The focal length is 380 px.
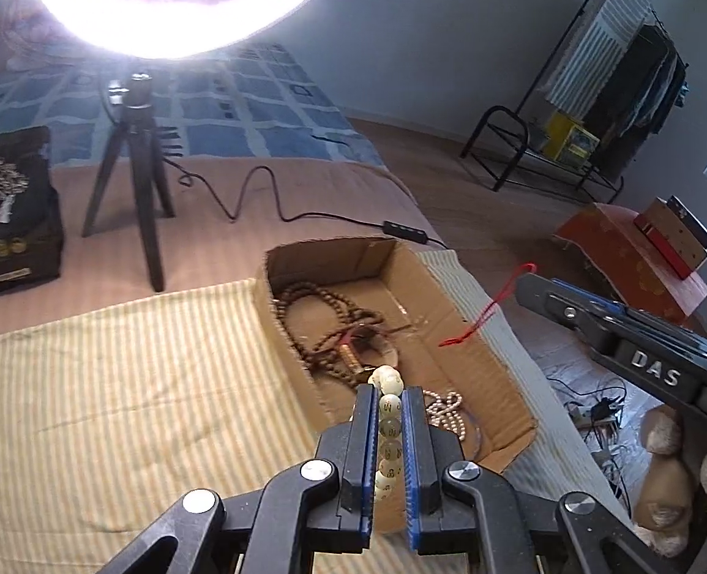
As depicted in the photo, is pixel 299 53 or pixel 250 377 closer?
pixel 250 377

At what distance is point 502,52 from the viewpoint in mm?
1698

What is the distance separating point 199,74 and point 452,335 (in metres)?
0.881

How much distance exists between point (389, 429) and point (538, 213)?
2.025 meters

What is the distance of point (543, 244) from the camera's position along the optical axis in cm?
157.0

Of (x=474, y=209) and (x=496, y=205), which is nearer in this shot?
(x=474, y=209)

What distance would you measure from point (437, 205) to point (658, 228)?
1144 millimetres

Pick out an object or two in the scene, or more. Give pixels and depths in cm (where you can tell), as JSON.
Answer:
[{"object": "cardboard box", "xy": [508, 399], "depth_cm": 32.5}, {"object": "pale bead bracelet", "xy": [389, 436]}, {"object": "striped yellow cloth", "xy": [98, 380], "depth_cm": 25.2}]

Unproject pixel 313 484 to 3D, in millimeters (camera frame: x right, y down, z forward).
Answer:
(-9, 42, 73)

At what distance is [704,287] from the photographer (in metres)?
1.458

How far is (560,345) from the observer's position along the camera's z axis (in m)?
1.090

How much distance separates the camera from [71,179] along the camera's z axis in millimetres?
392

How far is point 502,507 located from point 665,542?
15.9 centimetres

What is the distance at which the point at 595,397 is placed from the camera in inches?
37.63

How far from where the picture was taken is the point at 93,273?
321 millimetres

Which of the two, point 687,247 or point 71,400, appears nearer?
point 71,400

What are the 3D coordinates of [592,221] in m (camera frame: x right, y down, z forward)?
(1.044, -0.299, 1.404)

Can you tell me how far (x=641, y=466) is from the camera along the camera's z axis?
813 millimetres
